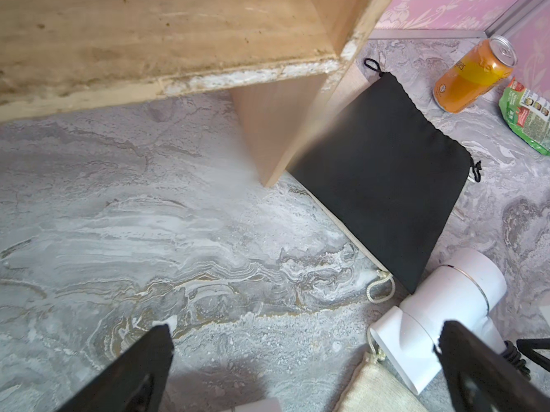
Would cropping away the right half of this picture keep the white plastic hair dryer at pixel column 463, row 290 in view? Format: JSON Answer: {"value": "no"}
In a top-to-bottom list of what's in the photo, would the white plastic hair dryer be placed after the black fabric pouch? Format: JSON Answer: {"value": "yes"}
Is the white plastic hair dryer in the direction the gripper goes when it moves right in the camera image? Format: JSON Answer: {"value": "yes"}
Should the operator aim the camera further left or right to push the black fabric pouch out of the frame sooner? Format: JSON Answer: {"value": "left"}
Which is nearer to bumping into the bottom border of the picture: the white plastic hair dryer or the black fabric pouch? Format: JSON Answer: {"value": "the white plastic hair dryer"}
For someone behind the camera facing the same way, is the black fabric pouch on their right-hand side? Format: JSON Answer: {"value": "yes"}
